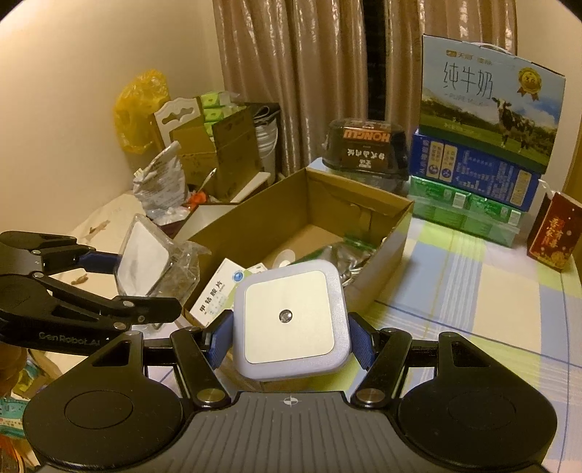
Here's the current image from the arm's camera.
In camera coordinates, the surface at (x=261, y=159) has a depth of 157.3 centimetres.
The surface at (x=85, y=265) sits 17.8 centimetres from the camera.
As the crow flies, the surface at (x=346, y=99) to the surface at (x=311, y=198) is 122.5 centimetres.
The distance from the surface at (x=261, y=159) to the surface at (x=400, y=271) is 132.0 centimetres.
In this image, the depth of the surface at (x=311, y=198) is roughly 52.2 centimetres.
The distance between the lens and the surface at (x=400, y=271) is 45.2 centimetres.
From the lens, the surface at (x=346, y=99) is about 140.3 centimetres away.
